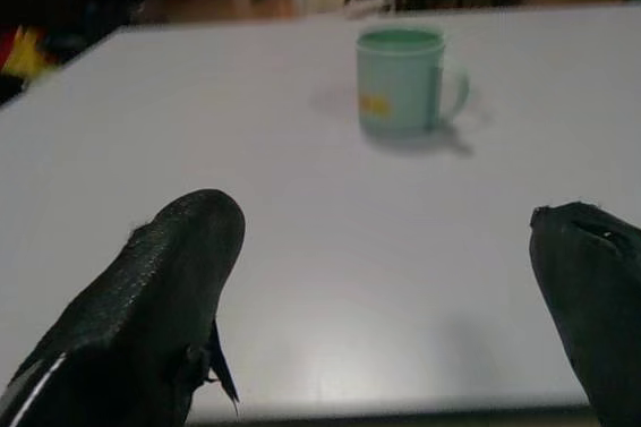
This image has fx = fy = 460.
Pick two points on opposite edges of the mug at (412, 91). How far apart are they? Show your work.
Physical span ≈ 10.1 cm
Endpoints: (412, 26), (412, 134)
Span in pixels = 134 - 26 = 108 px
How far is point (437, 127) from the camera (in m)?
0.421
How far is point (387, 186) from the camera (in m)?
0.348
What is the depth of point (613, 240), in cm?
7.7
